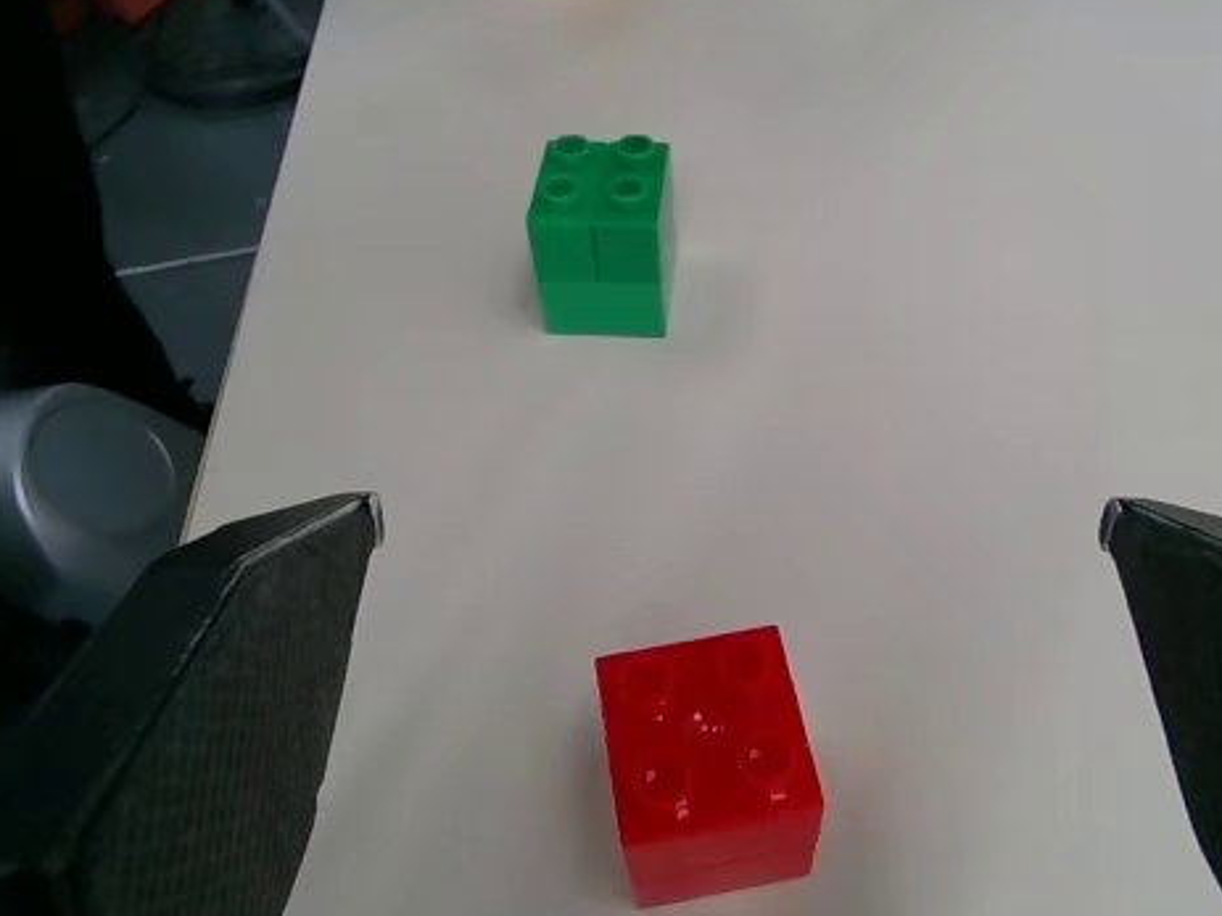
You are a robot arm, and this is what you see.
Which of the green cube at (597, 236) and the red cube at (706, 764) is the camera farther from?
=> My answer is the green cube.
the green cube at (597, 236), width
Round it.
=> Roughly 3 centimeters.
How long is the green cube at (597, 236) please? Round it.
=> Roughly 5 centimeters at its longest.
